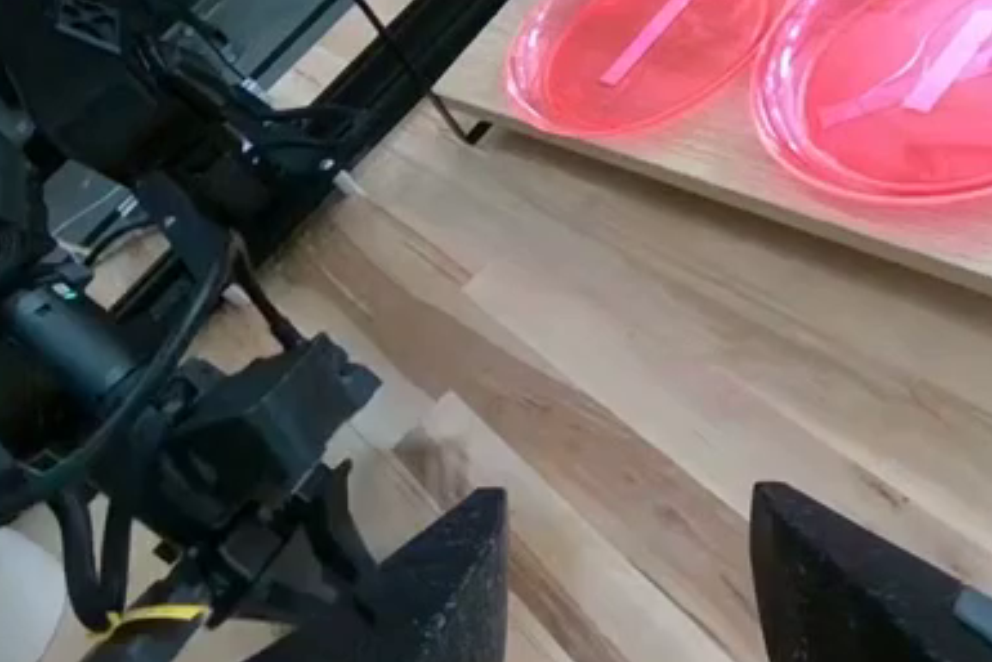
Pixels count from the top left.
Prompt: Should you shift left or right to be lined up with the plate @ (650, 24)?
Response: Hmm, right.

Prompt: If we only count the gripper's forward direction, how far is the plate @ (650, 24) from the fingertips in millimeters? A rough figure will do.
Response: About 380 mm, forward only.

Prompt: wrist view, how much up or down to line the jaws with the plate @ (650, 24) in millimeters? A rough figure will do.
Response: Move 75 mm up.

